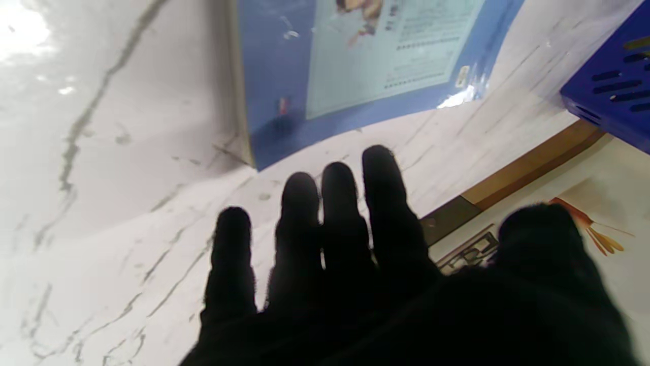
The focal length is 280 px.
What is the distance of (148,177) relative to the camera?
0.135 metres

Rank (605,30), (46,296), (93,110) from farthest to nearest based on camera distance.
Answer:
(605,30) > (46,296) > (93,110)

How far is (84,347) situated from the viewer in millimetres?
185

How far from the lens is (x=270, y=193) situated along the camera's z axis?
0.199 metres

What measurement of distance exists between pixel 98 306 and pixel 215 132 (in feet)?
0.444

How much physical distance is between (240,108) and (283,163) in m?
0.055

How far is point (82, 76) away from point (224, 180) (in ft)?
0.272

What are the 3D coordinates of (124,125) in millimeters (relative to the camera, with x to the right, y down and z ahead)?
(-79, -23, 113)

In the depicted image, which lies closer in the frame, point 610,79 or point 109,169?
point 109,169

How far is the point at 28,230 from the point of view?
0.384ft

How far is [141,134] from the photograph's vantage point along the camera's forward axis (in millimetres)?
119

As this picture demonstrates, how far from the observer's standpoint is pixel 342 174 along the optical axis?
0.116 m

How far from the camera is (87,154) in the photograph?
0.112 metres

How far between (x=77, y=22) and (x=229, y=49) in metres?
0.051

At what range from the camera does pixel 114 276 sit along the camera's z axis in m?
0.161

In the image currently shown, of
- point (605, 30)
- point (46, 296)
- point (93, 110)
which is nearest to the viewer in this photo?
point (93, 110)

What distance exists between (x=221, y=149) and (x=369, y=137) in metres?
0.123

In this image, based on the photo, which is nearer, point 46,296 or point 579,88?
point 46,296

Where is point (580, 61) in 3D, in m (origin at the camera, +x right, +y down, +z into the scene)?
(0.347, -0.158, 0.356)

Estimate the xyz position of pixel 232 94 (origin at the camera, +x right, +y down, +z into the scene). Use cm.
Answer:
(-4.0, -4.2, 13.3)

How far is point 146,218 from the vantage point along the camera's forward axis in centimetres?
14.9

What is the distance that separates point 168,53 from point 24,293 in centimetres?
14.1

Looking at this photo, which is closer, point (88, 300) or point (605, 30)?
point (88, 300)
